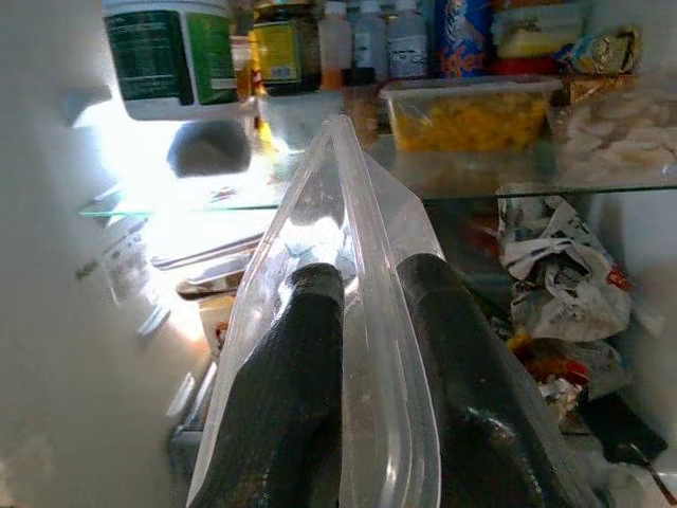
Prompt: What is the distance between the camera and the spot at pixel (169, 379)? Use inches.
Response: 17.7 inches

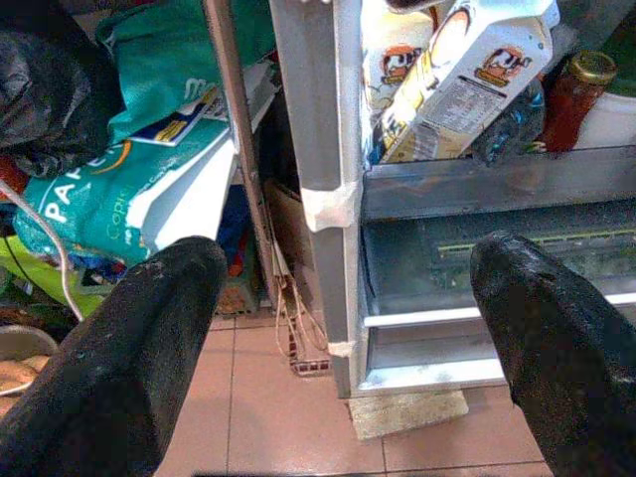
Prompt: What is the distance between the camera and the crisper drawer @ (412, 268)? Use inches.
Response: 19.2 inches

